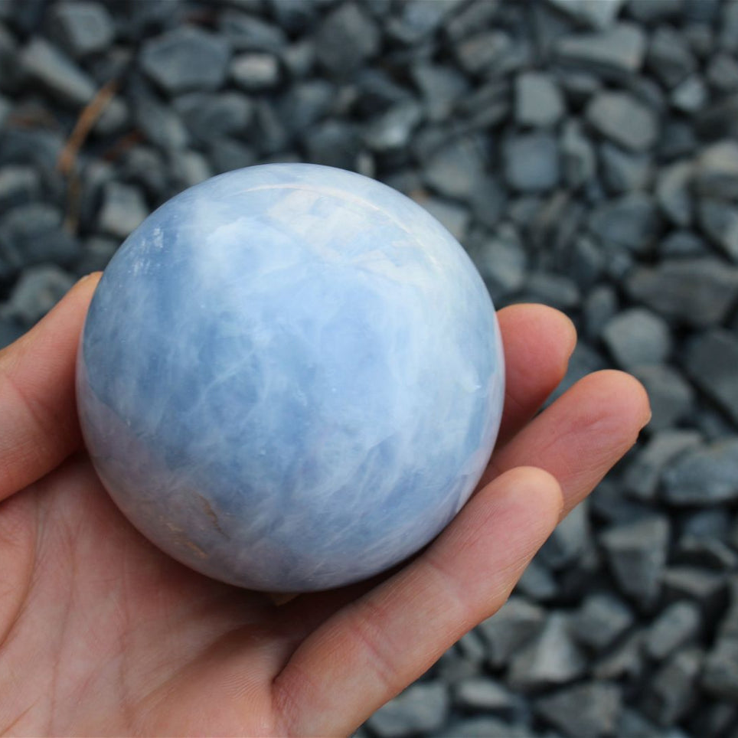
The distance between the lens and the blue calcite sphere at x=290, y=377 is 309 mm.
The true width of the blue calcite sphere at x=290, y=377 is 80 mm.
